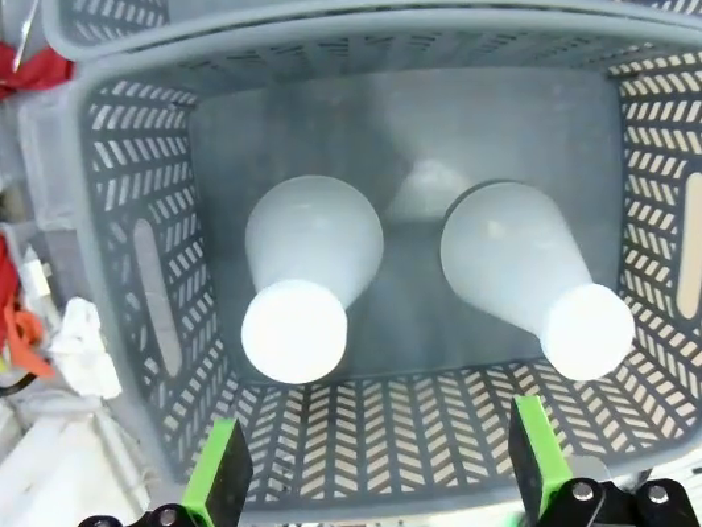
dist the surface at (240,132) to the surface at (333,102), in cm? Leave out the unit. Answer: 5.9
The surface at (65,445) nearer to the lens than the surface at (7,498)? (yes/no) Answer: no
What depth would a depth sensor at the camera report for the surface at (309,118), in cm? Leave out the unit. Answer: 27.9
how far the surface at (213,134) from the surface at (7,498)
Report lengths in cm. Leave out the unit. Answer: 132.6
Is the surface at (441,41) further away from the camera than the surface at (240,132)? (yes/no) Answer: no
